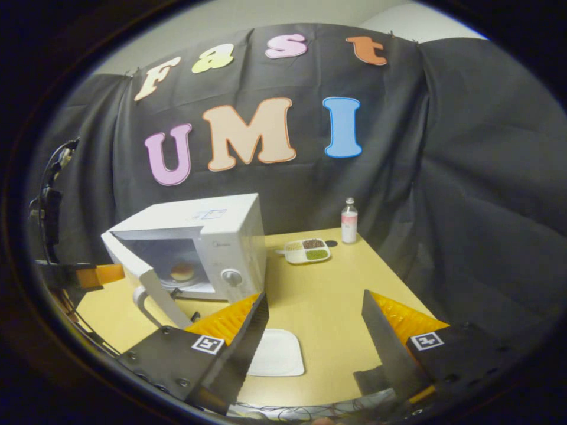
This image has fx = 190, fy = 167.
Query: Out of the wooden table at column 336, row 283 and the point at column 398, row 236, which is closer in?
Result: the wooden table at column 336, row 283
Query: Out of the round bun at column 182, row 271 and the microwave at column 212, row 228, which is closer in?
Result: the microwave
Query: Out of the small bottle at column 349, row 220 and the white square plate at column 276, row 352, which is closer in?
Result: the white square plate
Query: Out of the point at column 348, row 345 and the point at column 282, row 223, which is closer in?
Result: the point at column 348, row 345
